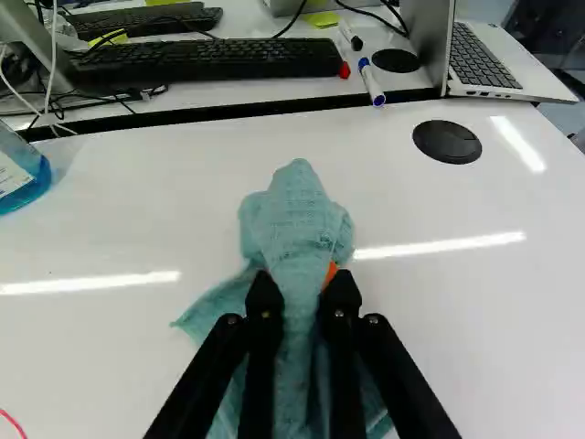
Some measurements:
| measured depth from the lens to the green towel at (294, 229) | 6.4 in |
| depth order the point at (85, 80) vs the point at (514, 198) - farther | the point at (85, 80) |
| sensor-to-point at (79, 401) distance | 6.1 in |
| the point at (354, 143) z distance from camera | 11.8 in |
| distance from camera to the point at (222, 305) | 6.9 in |
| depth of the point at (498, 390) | 6.3 in |
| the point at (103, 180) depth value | 10.5 in |
